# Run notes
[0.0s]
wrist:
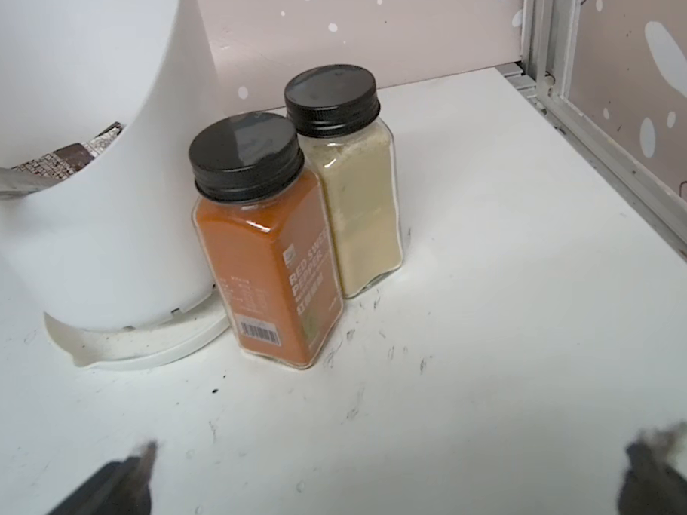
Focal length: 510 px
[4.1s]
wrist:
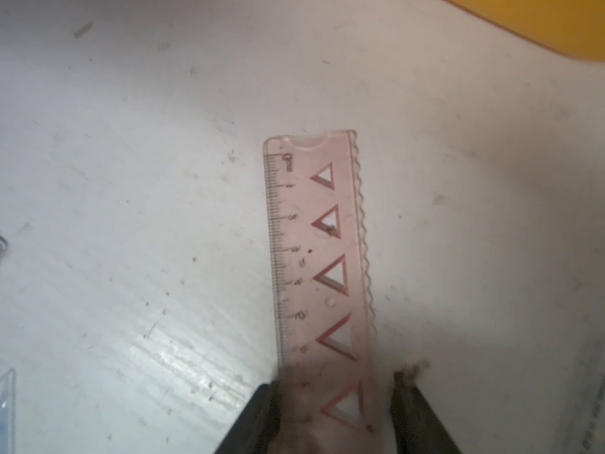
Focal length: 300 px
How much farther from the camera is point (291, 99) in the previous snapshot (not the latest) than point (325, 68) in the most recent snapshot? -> 12.7cm
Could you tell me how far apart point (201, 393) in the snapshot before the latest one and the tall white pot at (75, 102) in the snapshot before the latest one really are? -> 15.5cm
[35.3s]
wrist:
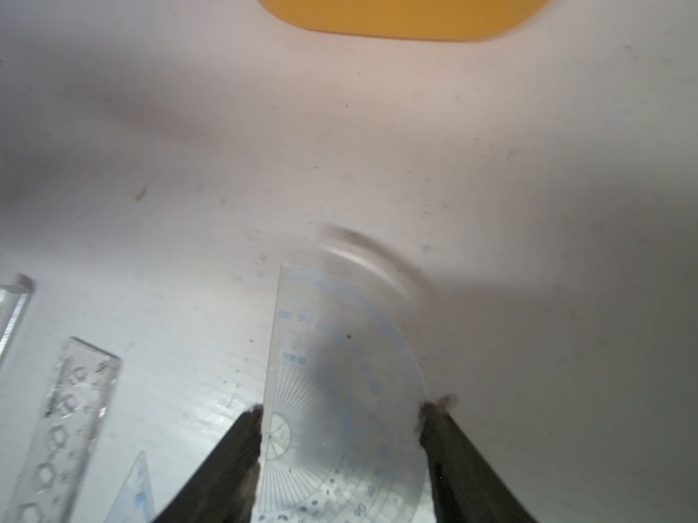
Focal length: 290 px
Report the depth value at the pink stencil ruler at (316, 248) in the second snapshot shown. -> 9.4cm
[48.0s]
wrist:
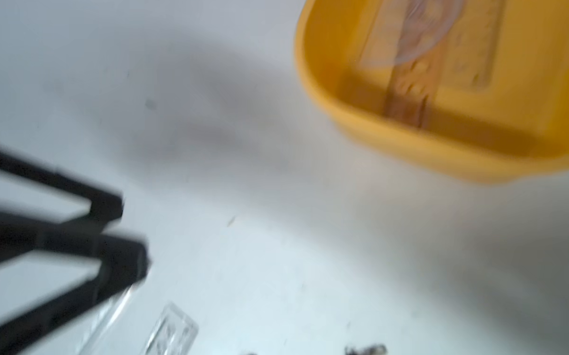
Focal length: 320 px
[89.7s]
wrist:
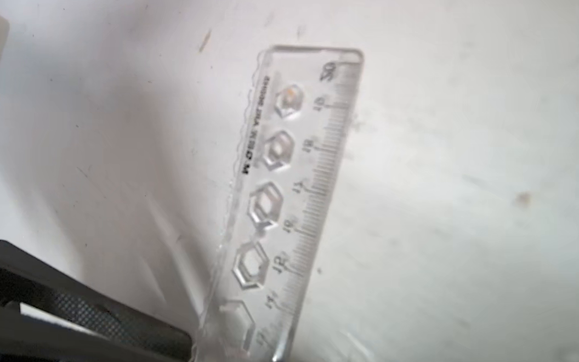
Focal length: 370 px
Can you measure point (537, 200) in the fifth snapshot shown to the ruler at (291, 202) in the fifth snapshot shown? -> 5.0cm
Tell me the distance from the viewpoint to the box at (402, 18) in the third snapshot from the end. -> 11.9cm
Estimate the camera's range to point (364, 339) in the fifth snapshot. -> 8.3cm
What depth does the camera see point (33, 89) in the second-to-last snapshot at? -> 32.1cm
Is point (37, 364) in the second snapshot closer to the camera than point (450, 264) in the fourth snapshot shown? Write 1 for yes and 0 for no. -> 1
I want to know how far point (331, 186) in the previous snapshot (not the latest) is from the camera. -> 22.0cm
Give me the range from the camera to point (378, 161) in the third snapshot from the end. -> 12.9cm
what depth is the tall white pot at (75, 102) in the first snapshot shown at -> 27.0cm
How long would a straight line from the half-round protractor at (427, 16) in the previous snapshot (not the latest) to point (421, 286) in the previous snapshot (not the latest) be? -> 17.7cm
